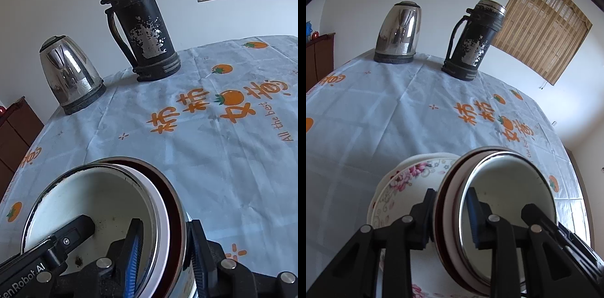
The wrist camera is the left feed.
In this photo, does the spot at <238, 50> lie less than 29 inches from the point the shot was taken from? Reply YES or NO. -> YES.
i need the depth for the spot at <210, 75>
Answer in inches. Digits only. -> 17.3
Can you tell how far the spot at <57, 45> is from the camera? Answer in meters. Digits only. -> 0.480
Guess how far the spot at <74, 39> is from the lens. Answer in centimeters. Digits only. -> 163.2
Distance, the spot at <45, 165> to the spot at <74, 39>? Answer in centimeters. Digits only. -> 169.4
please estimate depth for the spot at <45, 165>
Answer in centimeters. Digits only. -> 43.2
